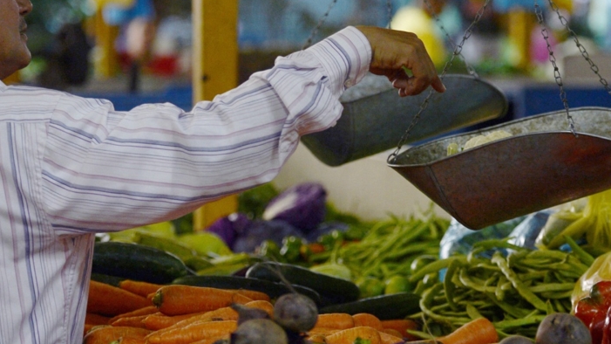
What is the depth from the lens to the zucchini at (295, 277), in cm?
338.7
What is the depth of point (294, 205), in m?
5.25
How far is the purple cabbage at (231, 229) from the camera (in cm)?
500.0
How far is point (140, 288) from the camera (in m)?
3.32
